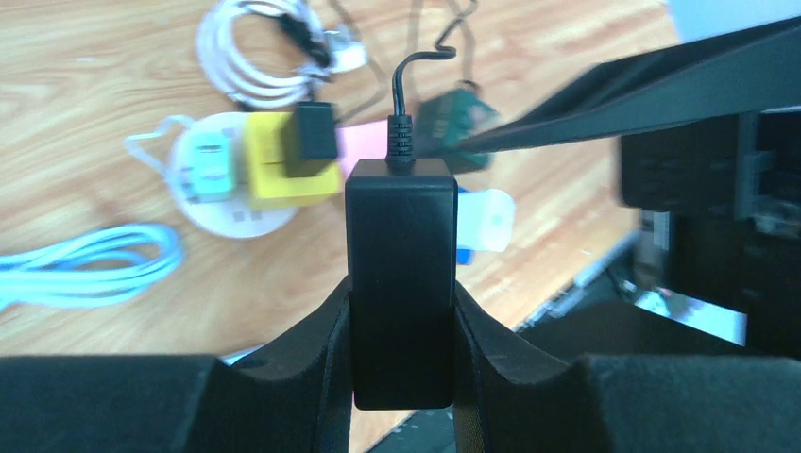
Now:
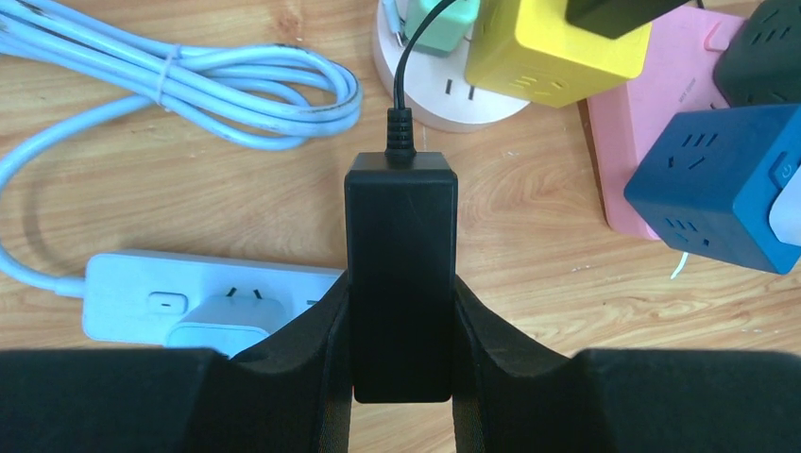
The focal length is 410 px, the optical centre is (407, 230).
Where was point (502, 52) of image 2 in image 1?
[256, 200]
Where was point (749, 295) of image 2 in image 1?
[493, 267]
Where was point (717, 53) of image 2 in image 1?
hidden
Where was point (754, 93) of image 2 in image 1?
hidden
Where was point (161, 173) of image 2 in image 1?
[34, 347]
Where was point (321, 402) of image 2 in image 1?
on the gripper
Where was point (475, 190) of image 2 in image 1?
[286, 269]
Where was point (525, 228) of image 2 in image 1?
[331, 281]
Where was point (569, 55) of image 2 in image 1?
[293, 193]
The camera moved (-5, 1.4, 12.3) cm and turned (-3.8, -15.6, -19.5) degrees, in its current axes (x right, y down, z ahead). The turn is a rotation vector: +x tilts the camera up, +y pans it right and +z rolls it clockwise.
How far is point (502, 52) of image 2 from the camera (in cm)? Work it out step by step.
Match in image 1: (256, 200)
Lens distortion: small
Corrected for the turn = (256, 200) rotated by (3.8, 15.6, 19.5) degrees = (393, 147)
Disparity in x = 393 - 502 = -109 px
Pixels from centre = 393 - 407 = -14 px
Depth = (focal length × move right - pixels from centre × move ahead) / disparity = (410 × (-5) - (-14) × 12.3) / (-109) = (-2050 - (-172.2)) / (-109) = -1877.8 / (-109) = 17.2 cm
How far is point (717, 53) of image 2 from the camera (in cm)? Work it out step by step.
Match in image 1: hidden, so can't triangulate
Depth by eye ≈ 22.6 cm
